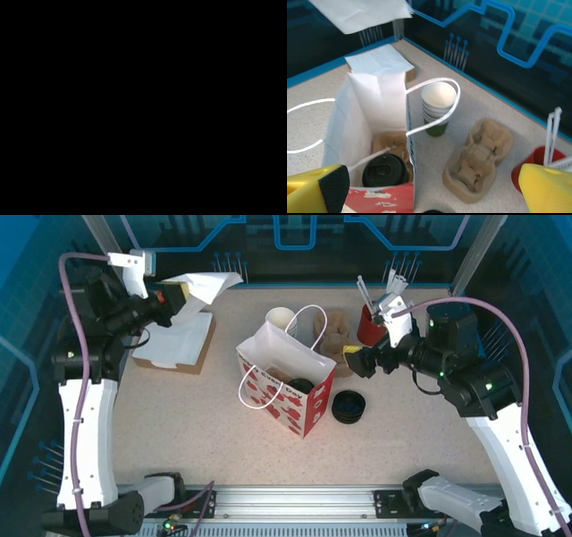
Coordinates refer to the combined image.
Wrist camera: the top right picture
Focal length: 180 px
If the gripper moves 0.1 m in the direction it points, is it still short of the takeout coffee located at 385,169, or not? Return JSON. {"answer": true}
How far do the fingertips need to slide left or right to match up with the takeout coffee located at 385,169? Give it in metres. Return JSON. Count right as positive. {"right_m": -0.090}
